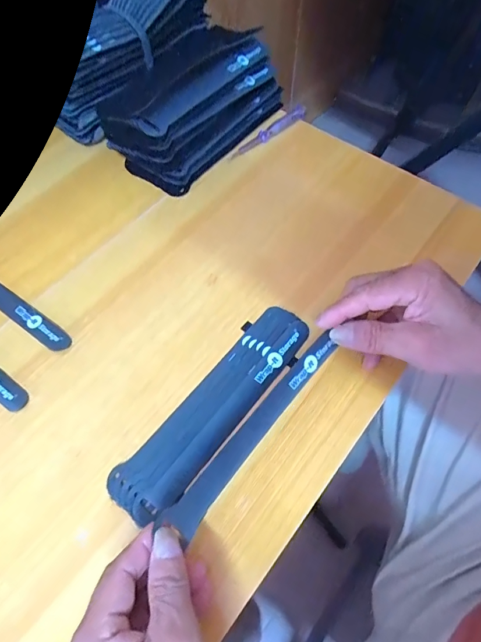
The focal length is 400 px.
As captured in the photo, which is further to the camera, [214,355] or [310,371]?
[214,355]

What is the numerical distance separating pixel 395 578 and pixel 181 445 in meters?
0.240

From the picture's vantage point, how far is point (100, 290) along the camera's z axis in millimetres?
377

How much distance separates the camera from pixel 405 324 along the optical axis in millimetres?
288

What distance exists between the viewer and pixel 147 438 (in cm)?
31.8

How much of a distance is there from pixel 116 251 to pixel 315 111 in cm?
91.9

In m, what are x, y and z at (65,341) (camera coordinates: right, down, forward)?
(-0.153, 0.018, 0.353)

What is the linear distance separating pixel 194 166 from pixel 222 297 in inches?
6.21

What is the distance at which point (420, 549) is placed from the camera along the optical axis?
0.372 metres

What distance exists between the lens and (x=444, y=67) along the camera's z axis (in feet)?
2.566

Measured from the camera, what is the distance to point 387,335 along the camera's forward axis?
288 mm

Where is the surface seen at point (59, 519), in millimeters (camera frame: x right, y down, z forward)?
(-131, 143, 292)

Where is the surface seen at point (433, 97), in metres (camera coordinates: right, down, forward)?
(0.425, -0.492, 0.892)

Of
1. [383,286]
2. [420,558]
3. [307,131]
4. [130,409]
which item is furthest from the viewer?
[307,131]

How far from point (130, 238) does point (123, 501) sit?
0.236 metres

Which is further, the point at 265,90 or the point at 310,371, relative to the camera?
the point at 265,90

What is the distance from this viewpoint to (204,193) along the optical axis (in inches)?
17.19

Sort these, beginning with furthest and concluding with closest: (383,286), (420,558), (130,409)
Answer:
(420,558)
(130,409)
(383,286)

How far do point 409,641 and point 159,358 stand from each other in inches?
11.88

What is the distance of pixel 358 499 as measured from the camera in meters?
0.676

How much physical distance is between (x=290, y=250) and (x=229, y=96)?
180 millimetres

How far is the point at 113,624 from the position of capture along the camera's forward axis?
7.81 inches

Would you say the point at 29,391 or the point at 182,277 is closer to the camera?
the point at 29,391
